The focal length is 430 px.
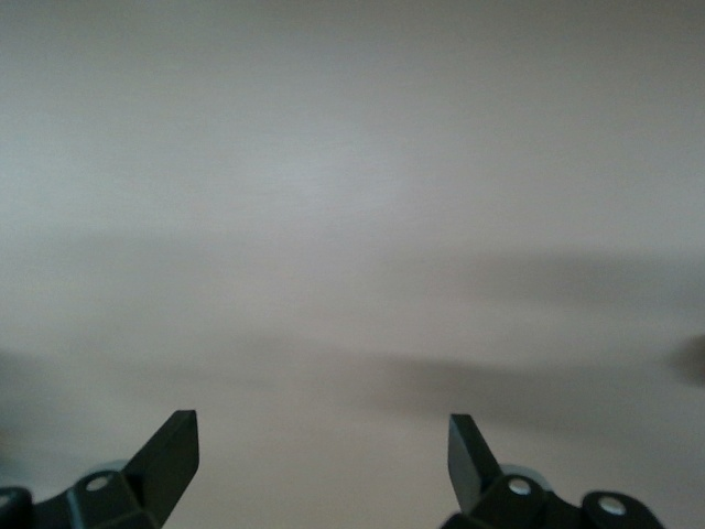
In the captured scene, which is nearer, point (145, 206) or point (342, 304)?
point (342, 304)

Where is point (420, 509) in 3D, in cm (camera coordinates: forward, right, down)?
(28.8, 4.4, 16.5)

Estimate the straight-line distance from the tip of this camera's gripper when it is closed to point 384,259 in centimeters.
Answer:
13.0

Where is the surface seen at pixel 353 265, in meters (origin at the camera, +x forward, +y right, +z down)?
(0.278, -0.002, -0.001)

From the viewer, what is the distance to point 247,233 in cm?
29.3

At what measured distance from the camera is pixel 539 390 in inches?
10.24

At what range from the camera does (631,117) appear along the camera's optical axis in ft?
0.758

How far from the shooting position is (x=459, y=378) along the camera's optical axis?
0.271 metres

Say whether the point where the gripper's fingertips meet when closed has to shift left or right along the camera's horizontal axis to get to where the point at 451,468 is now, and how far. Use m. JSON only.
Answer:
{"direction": "right", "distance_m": 0.043}

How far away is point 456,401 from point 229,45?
0.276 meters

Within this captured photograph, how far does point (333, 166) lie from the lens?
0.273m

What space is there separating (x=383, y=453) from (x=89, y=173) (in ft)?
0.970

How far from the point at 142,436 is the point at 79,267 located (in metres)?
0.143

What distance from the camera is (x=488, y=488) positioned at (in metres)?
0.108

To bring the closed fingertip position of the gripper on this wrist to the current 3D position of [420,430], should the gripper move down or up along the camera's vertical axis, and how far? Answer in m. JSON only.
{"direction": "down", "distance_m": 0.049}

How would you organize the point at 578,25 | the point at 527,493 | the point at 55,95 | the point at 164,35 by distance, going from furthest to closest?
the point at 55,95 > the point at 164,35 > the point at 578,25 > the point at 527,493

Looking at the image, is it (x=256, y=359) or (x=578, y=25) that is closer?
(x=578, y=25)

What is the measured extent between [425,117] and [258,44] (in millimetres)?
120

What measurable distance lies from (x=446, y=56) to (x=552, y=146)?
0.265ft

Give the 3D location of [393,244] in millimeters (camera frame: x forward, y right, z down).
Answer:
(270, 24, -14)

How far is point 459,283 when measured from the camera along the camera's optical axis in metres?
0.264

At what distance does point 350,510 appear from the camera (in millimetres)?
300

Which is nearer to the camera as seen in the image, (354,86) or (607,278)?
(607,278)

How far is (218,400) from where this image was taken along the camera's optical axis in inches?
12.40

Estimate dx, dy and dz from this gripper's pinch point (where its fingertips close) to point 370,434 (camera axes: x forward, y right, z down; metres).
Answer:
(0.126, 0.021, 0.055)

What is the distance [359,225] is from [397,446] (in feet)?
0.494

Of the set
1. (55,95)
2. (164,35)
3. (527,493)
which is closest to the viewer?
(527,493)
